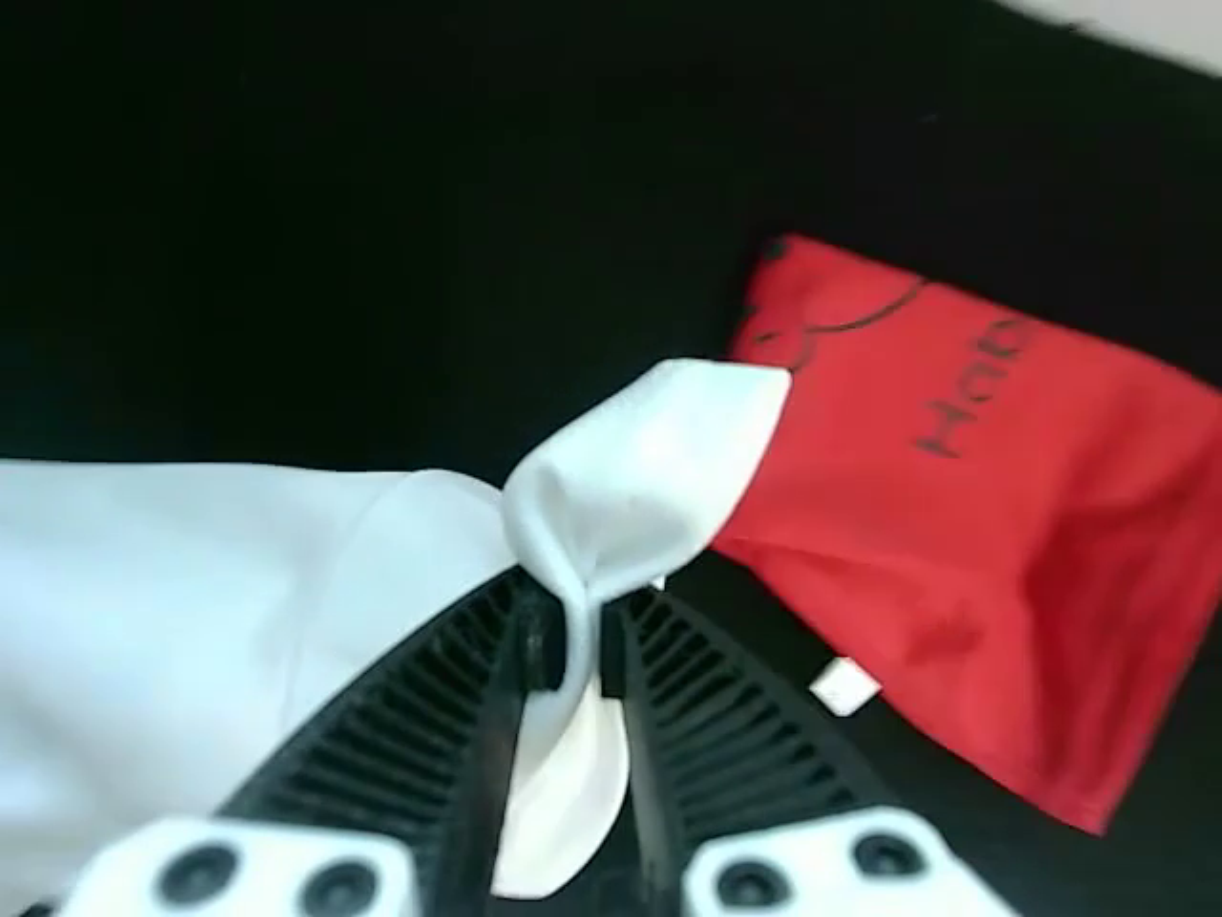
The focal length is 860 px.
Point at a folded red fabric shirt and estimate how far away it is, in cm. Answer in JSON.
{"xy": [995, 553], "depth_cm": 29.0}
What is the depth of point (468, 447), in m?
0.288
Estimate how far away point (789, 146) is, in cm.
31.7
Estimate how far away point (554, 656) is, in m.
0.131
